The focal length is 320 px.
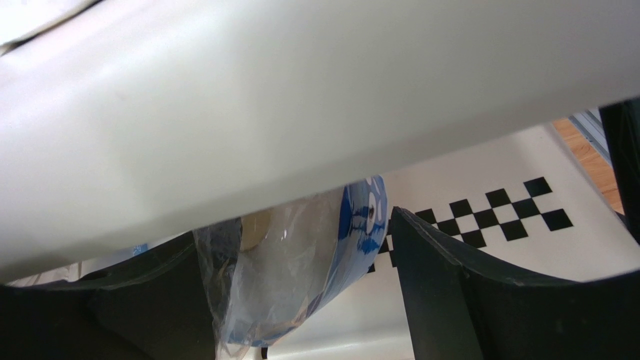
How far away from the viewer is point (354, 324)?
20.6 centimetres

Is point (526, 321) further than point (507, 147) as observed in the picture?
No

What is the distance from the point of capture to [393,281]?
209mm

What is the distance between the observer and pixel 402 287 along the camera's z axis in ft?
0.413

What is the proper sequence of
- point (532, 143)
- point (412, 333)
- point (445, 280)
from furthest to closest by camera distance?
point (532, 143)
point (412, 333)
point (445, 280)

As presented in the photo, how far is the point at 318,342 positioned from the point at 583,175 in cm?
19.8

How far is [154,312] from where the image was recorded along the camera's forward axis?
0.242 ft

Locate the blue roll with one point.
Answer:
(300, 270)

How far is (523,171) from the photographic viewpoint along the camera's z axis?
0.216m

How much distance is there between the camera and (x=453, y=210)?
0.220 meters

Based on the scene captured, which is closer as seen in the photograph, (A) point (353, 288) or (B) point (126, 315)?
(B) point (126, 315)

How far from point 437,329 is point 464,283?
0.026 m

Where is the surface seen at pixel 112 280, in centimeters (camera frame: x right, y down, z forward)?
(-4.4, 2.2, 6.8)

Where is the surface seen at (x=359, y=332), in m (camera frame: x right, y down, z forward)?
(0.028, 0.098, 0.205)

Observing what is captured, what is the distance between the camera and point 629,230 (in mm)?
175

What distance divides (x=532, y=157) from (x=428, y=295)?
17.5cm

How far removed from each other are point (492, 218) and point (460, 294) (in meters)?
0.157

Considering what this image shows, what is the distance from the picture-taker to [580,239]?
0.594 ft
